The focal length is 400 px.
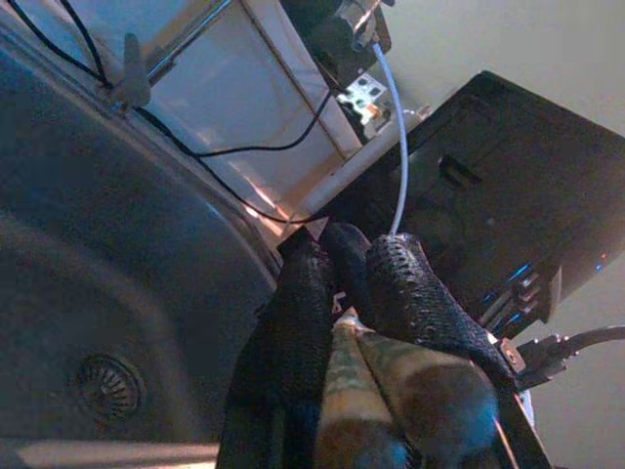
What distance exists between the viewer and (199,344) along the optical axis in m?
0.514

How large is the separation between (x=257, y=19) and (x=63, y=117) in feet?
0.839

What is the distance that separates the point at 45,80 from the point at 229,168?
0.296 metres

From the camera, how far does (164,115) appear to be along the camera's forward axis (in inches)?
20.90

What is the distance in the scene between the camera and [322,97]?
59.7 centimetres

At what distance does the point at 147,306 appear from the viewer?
52.5 centimetres

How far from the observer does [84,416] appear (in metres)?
0.385

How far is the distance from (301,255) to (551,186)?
50.2 centimetres

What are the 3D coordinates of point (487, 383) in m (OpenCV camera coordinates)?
(0.027, 0.023, 0.063)

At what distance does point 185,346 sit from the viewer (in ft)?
1.687

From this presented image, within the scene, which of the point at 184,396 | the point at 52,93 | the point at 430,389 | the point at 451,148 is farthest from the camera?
the point at 451,148

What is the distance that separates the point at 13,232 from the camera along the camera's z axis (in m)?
0.409

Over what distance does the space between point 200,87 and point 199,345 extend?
0.347 m

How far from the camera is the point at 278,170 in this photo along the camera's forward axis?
0.692 m

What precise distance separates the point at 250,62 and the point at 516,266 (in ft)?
1.432

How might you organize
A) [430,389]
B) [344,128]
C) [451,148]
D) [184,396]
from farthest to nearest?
[344,128]
[451,148]
[184,396]
[430,389]

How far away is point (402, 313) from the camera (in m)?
0.066

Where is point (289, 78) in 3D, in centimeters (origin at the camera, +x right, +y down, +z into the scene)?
(-4.0, -23.4, 57.2)

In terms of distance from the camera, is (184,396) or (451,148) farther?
(451,148)

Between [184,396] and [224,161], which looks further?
[224,161]

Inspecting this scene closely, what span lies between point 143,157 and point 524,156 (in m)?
0.483

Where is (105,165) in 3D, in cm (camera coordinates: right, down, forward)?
(-23.7, -8.1, 43.5)

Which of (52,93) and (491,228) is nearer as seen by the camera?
(52,93)
